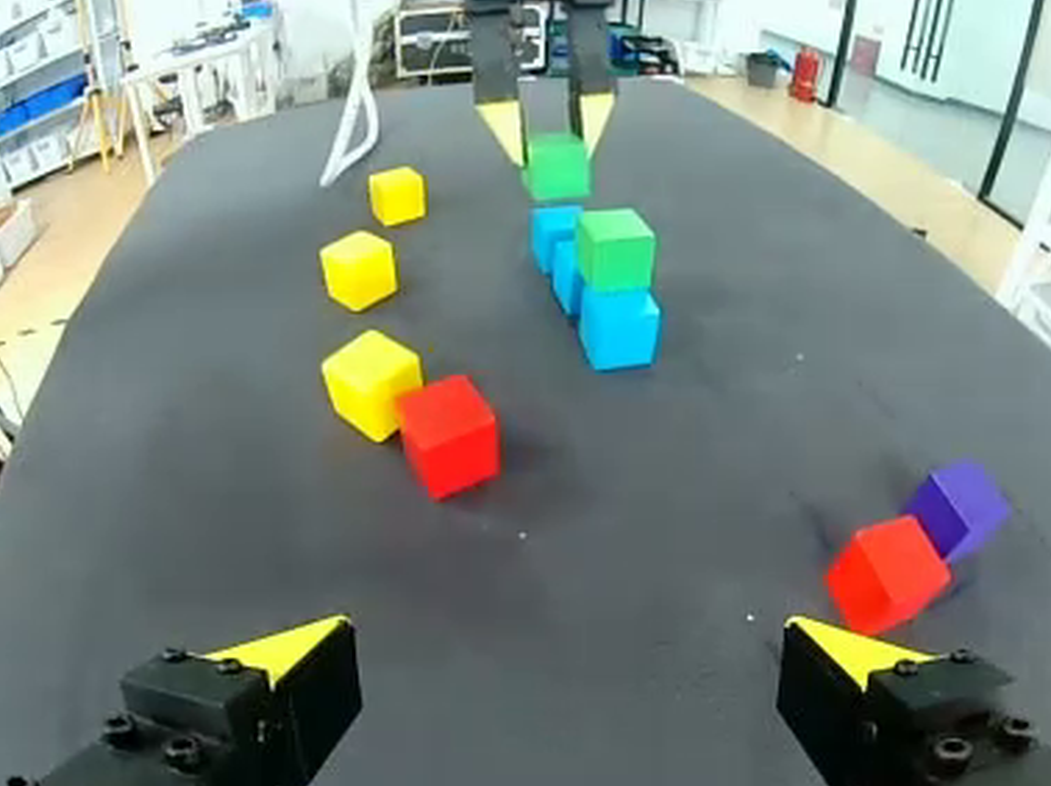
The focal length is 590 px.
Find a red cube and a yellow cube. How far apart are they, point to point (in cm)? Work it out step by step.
Red cube: at (446, 420), depth ~ 20.6 cm
Yellow cube: at (371, 370), depth ~ 22.2 cm
Difference across the image ~ 4.1 cm
Depth difference = 22.2 - 20.6 = 1.6 cm
Distance = sqrt(difference across the image**2 + depth difference**2) = sqrt(4.1**2 + 1.6**2) = 4.4 cm
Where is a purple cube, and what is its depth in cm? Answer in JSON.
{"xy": [957, 504], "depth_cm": 19.4}
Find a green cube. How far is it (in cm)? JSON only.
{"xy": [618, 245], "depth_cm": 25.0}
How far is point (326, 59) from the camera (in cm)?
291.8
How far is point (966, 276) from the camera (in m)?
0.379
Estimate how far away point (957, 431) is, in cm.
25.9
